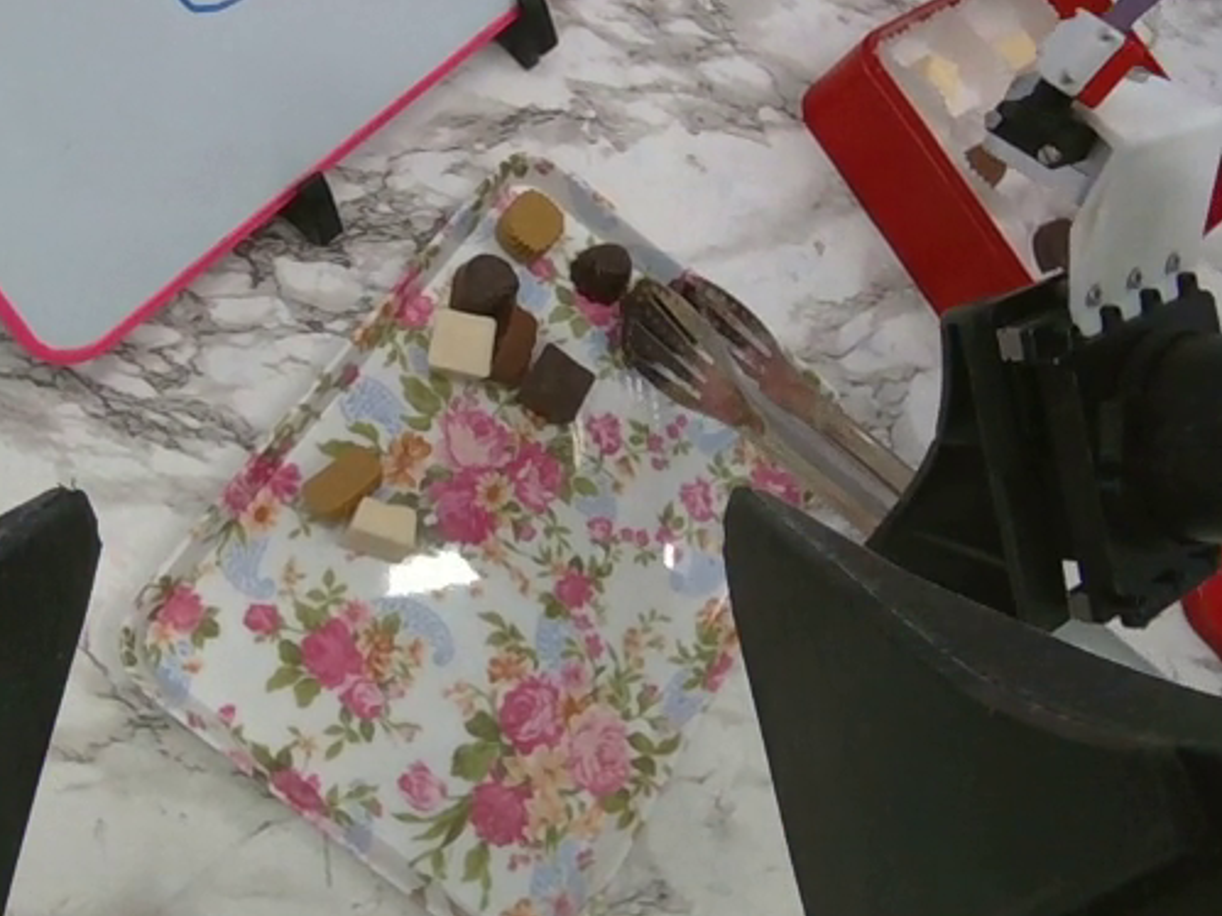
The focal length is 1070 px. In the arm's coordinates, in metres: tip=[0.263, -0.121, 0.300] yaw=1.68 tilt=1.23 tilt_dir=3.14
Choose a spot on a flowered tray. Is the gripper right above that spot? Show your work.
Flowered tray: at (451, 694)
Where the gripper would land: (217, 666)
Gap right in the image ≈ 0.093 m
Gap up in the image ≈ -0.010 m
Image right, in the arm's axes = (cos(yaw), sin(yaw)) = (cos(1.68), sin(1.68)) = (-0.109, 0.994)
Image up, in the arm's axes = (-sin(yaw), cos(yaw)) = (-0.994, -0.109)
Move = gap right * image right + gap up * image up = 0.093 * (-0.109, 0.994) + (-0.010) * (-0.994, -0.109) = (0.000, 0.094) m
New position = tip + move = (0.263, -0.121) + (0.000, 0.094) = (0.263, -0.027) m
Length of the move = sqrt(0.000^2 + 0.094^2) = 0.094 m
Lined up (within 0.02 m)? 0.094 >= 0.02, so no
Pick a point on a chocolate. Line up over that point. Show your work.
Chocolate: at (603, 265)
Where the gripper would land: (217, 666)
Gap right in the image ≈ 0.162 m
Gap up in the image ≈ 0.179 m
Image right, in the arm's axes = (cos(yaw), sin(yaw)) = (cos(1.68), sin(1.68)) = (-0.109, 0.994)
Image up, in the arm's axes = (-sin(yaw), cos(yaw)) = (-0.994, -0.109)
Move = gap right * image right + gap up * image up = 0.162 * (-0.109, 0.994) + 0.179 * (-0.994, -0.109) = (-0.196, 0.142) m
New position = tip + move = (0.263, -0.121) + (-0.196, 0.142) = (0.067, 0.021) m
Length of the move = sqrt((-0.196)^2 + 0.142^2) = 0.242 m
Already lined up (within 0.02 m)? 0.242 >= 0.02, so no
